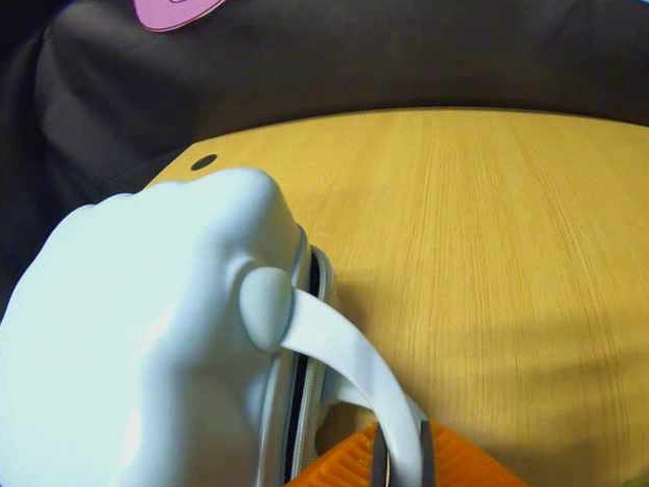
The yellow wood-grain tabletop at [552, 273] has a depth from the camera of 22 cm.
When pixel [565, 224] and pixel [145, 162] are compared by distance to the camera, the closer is pixel [565, 224].
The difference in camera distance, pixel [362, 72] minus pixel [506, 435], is 34 cm.
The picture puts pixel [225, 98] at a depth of 58 cm.
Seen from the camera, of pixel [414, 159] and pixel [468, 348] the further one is pixel [414, 159].
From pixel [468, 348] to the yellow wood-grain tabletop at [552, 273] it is 10 cm.
